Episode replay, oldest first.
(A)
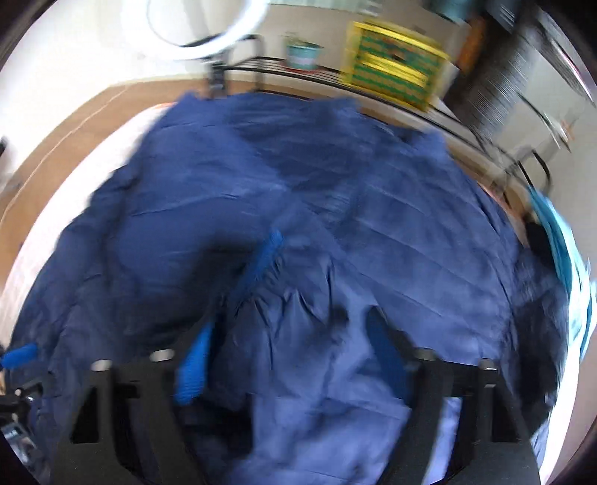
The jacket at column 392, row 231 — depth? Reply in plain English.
The jacket at column 392, row 231 lies at roughly 19.8 centimeters from the camera.
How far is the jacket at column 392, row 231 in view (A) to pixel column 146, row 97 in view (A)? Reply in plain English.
The vector from the jacket at column 392, row 231 in view (A) to pixel column 146, row 97 in view (A) has a length of 162.3 centimeters.
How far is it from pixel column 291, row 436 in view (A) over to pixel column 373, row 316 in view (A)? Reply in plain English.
The distance separating pixel column 291, row 436 in view (A) and pixel column 373, row 316 in view (A) is roughly 7.9 centimeters.
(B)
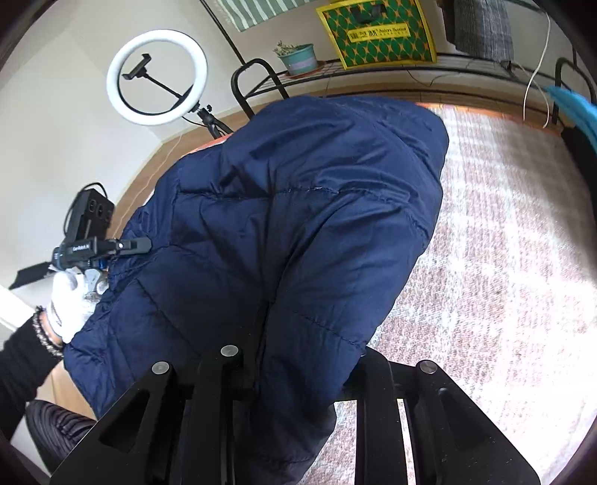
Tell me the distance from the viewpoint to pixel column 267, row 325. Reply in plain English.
The estimated depth of pixel column 267, row 325 from the camera is 9.4 centimeters.
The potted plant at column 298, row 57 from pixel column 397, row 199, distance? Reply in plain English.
Straight-line distance, the potted plant at column 298, row 57 to pixel column 397, row 199: 88.1 centimeters.
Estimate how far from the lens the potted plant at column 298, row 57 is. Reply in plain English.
The range from the camera to the potted plant at column 298, row 57 is 65.0 centimeters.
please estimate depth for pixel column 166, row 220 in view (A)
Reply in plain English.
Pixel column 166, row 220 in view (A) lies at roughly 18.9 centimeters from the camera.
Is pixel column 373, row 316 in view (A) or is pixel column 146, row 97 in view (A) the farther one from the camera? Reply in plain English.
Of pixel column 373, row 316 in view (A) and pixel column 146, row 97 in view (A), the one farther from the camera is pixel column 146, row 97 in view (A).
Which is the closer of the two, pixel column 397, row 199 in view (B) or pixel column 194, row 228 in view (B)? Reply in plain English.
Of pixel column 397, row 199 in view (B) and pixel column 194, row 228 in view (B), nearest the camera position is pixel column 397, row 199 in view (B).
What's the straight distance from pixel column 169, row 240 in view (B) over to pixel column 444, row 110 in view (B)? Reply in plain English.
The Euclidean distance from pixel column 169, row 240 in view (B) to pixel column 444, row 110 in view (B) measures 35.8 centimeters.
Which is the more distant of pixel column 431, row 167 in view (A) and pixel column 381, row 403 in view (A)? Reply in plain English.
Ranking pixel column 431, row 167 in view (A) and pixel column 381, row 403 in view (A) by depth, the farther comes out as pixel column 431, row 167 in view (A).
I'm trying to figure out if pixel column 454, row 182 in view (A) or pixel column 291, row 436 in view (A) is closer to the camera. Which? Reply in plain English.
Comparing pixel column 454, row 182 in view (A) and pixel column 291, row 436 in view (A), the smaller distance from the camera belongs to pixel column 291, row 436 in view (A).
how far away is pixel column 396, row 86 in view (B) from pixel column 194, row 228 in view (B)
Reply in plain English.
The Euclidean distance from pixel column 194, row 228 in view (B) to pixel column 396, row 86 in view (B) measures 108.8 centimeters.
